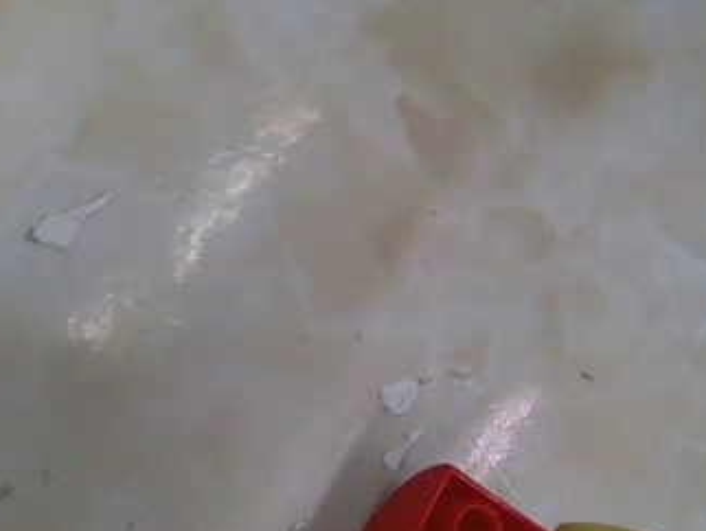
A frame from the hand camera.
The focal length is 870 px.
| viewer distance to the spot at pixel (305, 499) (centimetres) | 16.2 |
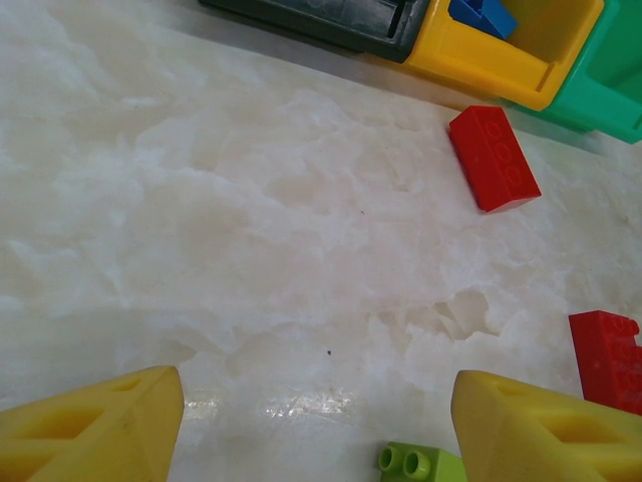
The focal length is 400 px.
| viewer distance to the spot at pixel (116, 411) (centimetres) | 6.9 |
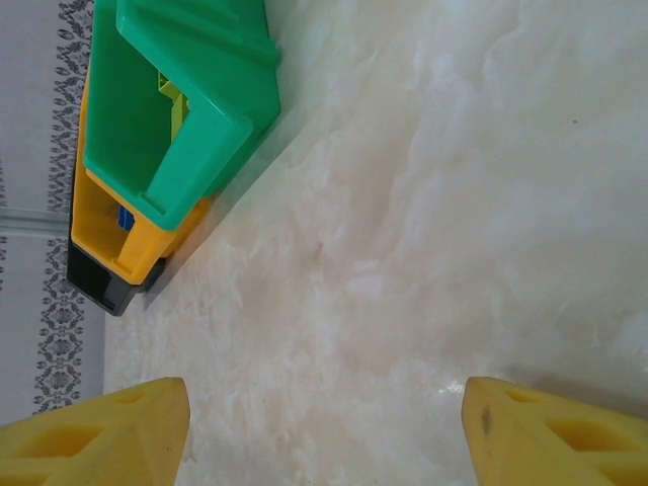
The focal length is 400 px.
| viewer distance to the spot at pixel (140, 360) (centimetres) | 46.6 |
